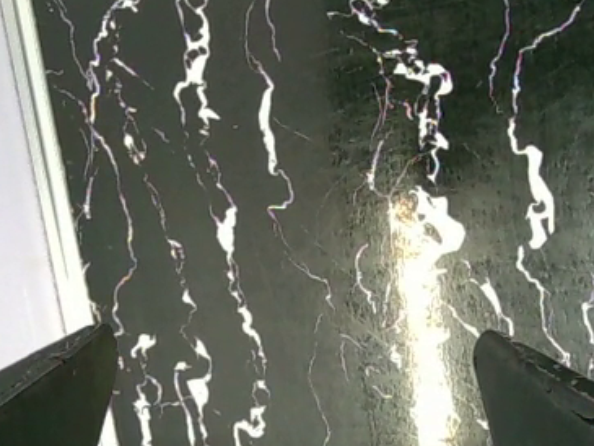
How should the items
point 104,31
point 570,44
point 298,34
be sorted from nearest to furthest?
point 570,44 → point 298,34 → point 104,31

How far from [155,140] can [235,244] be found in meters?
0.081

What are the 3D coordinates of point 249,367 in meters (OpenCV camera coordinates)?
(-0.030, 0.091, 0.396)

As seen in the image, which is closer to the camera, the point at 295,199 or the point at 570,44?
the point at 570,44

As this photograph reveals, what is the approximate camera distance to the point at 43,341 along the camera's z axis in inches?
17.80

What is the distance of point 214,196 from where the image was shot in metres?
0.386

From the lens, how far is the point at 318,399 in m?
0.384

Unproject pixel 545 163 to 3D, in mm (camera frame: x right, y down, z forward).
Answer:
(126, -30, 322)

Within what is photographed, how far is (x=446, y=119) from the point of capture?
13.18 inches

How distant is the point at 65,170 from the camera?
419 millimetres

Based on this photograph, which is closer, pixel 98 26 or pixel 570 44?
pixel 570 44

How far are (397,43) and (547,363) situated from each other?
252 millimetres

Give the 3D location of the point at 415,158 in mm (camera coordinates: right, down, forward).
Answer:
(64, -34, 343)

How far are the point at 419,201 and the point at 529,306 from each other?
0.081 meters

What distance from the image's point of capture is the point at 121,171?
405 mm

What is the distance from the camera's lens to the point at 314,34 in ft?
1.153

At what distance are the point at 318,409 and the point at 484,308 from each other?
0.120 meters

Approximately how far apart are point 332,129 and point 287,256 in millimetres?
79

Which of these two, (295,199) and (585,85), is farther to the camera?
(295,199)

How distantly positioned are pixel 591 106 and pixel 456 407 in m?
0.176

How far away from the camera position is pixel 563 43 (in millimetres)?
311

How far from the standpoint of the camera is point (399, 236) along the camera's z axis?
1.155ft

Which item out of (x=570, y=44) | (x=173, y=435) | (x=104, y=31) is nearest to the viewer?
(x=570, y=44)
